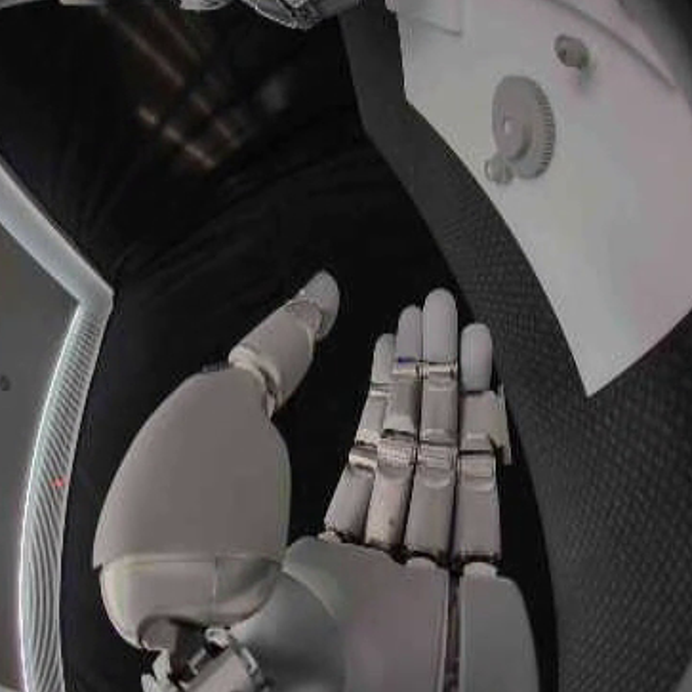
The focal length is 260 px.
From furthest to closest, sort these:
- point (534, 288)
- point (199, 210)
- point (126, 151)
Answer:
point (199, 210), point (126, 151), point (534, 288)

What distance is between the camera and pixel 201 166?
4.187 feet

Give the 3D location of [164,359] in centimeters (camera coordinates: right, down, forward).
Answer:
(-86.7, 2.8, 105.4)

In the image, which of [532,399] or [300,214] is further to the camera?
[300,214]

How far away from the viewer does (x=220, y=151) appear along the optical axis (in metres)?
1.257

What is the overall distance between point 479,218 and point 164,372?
126.2 centimetres

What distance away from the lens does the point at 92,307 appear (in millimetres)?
1309

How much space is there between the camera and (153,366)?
3.470 feet

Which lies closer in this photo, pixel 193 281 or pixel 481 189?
pixel 481 189

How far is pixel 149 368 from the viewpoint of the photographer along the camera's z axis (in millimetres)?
1060

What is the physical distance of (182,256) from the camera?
1371mm

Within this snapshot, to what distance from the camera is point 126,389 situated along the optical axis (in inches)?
41.51

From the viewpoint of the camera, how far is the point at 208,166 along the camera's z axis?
4.254ft

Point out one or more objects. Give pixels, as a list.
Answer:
- board (651, 258)
- gear (521, 124)

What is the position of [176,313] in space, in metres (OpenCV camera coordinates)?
(-0.867, -0.160, 1.160)

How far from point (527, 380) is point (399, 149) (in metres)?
0.384

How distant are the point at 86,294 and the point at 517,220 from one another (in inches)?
90.37

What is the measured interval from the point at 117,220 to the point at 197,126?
0.784 metres
